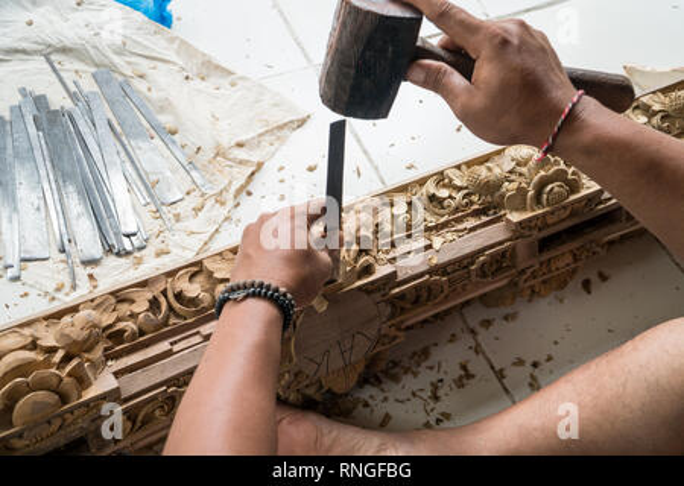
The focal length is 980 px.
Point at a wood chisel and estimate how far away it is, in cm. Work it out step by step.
Location: (60, 210)
Edge pixels: (41, 132), (75, 289)
Size in the image = sqrt((75 - 41)**2 + (289 - 132)**2) = 161 px
True size ~ 17.5 cm
Depth = focal length * true size / size in the image = 980 * 17.5 / 161 = 106.5 cm
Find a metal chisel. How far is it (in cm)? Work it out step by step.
Location: (335, 187)
Edge pixels: (333, 280), (338, 122)
Size in the image = sqrt((338 - 333)**2 + (280 - 122)**2) = 158 px
True size ~ 14.7 cm
Depth = focal length * true size / size in the image = 980 * 14.7 / 158 = 91.2 cm
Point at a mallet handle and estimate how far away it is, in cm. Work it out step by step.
Location: (579, 78)
Edge pixels: (417, 50), (634, 94)
Size in the image = sqrt((634 - 417)**2 + (94 - 50)**2) = 221 px
True size ~ 21.5 cm
Depth = focal length * true size / size in the image = 980 * 21.5 / 221 = 95.3 cm
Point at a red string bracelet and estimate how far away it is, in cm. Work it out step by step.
Location: (558, 126)
Edge pixels: (537, 161), (581, 90)
Size in the image = sqrt((581 - 537)**2 + (161 - 90)**2) = 84 px
True size ~ 7.7 cm
Depth = focal length * true size / size in the image = 980 * 7.7 / 84 = 89.8 cm
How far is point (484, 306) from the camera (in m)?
1.180
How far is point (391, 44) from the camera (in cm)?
89.1
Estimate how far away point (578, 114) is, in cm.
88.1
